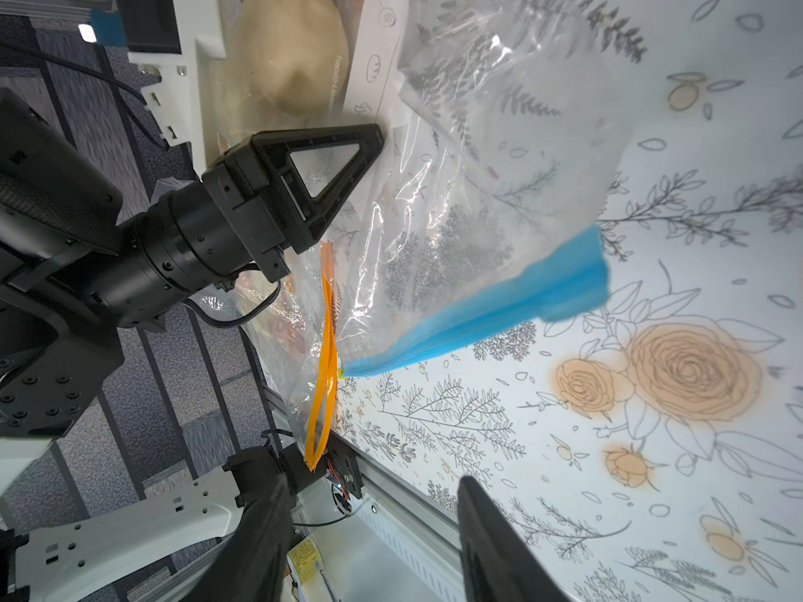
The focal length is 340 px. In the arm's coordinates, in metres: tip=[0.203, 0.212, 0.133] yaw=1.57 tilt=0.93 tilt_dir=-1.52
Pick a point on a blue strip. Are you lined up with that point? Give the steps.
Blue strip: at (562, 285)
Where the gripper would land if it went straight down: (582, 338)
Error right in the image ≈ -0.015 m
Error up in the image ≈ 0.021 m
Image right, in the arm's axes = (cos(yaw), sin(yaw)) = (cos(1.57), sin(1.57)) = (0.001, 1.000)
Image up, in the arm's axes = (-sin(yaw), cos(yaw)) = (-1.000, 0.001)
Move = error right · image right + error up · image up = -0.015 · (0.001, 1.000) + 0.021 · (-1.000, 0.001) = (-0.021, -0.015) m
New position = tip + move = (0.203, 0.212) + (-0.021, -0.015) = (0.182, 0.197) m
Distance to move = √((-0.021)² + (-0.015)²) = 0.026 m
Lined up (within 0.02 m)? 0.026 ≥ 0.02, so no
